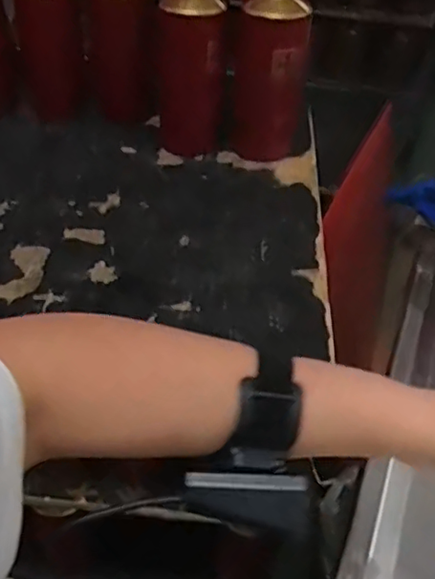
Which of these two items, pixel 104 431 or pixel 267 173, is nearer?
pixel 104 431

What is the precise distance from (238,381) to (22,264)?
1.092 feet

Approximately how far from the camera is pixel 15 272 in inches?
22.87

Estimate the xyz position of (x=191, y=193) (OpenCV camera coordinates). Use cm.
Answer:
(-3.1, -11.1, 72.2)

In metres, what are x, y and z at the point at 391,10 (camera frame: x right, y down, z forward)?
(0.430, -0.690, 1.612)

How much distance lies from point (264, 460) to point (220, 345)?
70 mm

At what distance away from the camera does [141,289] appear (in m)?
0.558

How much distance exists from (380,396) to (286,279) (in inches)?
10.29

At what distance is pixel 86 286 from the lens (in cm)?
56.7

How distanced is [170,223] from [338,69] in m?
1.171

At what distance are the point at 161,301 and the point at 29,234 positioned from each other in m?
0.190

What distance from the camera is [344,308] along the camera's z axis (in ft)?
2.553

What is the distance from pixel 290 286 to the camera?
0.583m

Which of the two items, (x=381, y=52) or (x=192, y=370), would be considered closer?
(x=192, y=370)

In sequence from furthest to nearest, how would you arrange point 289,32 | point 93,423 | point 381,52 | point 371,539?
point 381,52 → point 289,32 → point 371,539 → point 93,423

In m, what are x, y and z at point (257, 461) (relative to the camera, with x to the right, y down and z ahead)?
(0.023, 0.098, 0.338)

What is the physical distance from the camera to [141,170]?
2.488 feet

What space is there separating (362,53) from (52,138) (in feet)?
3.599

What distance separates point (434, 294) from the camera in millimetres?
743

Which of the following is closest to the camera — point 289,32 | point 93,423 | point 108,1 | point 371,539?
point 93,423

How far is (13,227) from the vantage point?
0.646m

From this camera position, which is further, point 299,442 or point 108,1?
point 108,1

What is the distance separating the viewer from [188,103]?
78.1 centimetres
